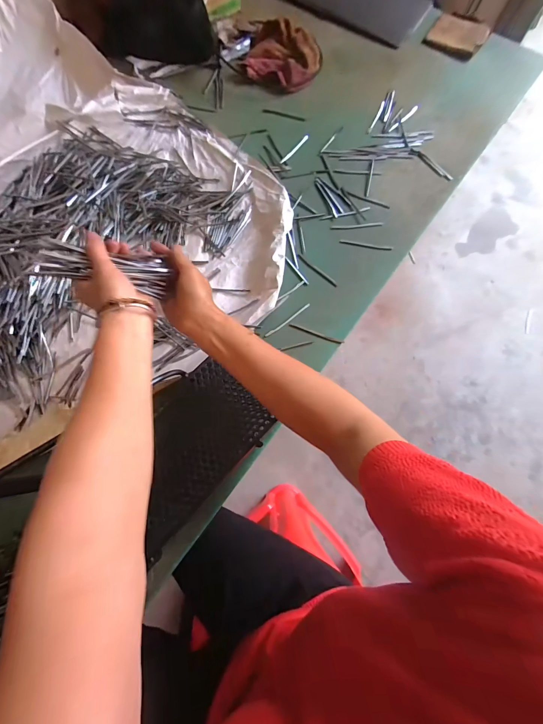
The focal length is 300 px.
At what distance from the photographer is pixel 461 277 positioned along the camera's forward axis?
1327 mm

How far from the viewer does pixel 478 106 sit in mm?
720

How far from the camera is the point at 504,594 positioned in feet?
0.54

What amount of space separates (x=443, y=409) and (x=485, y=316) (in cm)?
44.3

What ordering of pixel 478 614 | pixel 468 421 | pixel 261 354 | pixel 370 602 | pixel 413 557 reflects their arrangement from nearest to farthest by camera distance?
1. pixel 478 614
2. pixel 413 557
3. pixel 370 602
4. pixel 261 354
5. pixel 468 421

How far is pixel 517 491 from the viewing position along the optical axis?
122.8 centimetres

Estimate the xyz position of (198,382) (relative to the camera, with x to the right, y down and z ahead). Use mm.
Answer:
(-110, 31, 451)

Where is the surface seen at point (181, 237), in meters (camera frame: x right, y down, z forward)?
(-0.181, -0.250, 0.602)

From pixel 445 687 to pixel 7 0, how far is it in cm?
127.5

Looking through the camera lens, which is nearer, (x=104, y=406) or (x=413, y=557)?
(x=413, y=557)

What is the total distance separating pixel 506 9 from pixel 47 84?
1.75 m

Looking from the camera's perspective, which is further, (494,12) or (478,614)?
(494,12)

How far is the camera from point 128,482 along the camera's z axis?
0.25 m

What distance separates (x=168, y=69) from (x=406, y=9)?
64.8 centimetres

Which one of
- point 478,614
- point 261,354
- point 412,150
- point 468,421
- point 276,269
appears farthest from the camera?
point 468,421

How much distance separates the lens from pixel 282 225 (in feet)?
1.85

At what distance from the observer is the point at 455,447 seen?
1139 millimetres

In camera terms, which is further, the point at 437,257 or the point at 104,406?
the point at 437,257

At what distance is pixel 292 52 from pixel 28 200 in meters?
0.70

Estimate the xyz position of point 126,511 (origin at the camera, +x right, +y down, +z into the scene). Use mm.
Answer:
(-116, 120, 241)

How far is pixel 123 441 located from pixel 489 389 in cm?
135.0

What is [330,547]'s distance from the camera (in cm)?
83.1

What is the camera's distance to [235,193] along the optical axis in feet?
2.05
